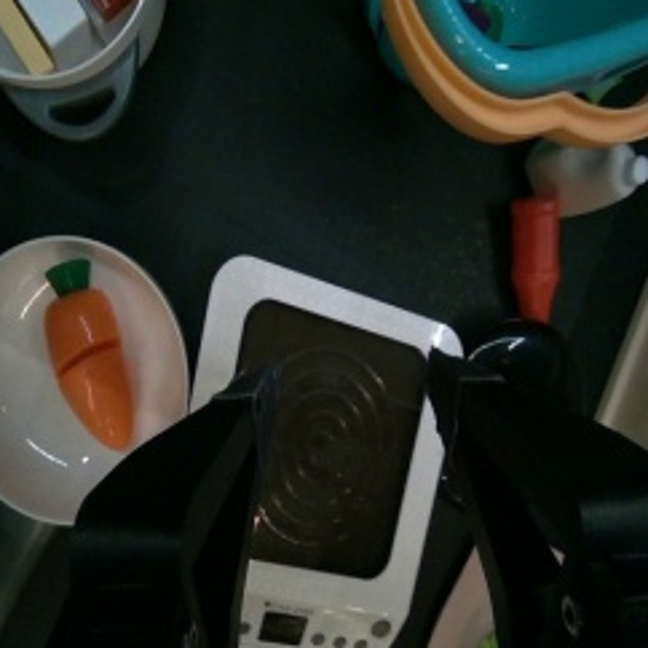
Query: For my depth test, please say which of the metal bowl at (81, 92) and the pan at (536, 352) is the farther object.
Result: The pan
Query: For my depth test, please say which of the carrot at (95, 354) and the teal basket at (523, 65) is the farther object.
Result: The carrot
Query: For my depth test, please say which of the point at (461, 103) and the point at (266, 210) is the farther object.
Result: The point at (266, 210)
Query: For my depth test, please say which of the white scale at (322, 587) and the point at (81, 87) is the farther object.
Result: The white scale at (322, 587)
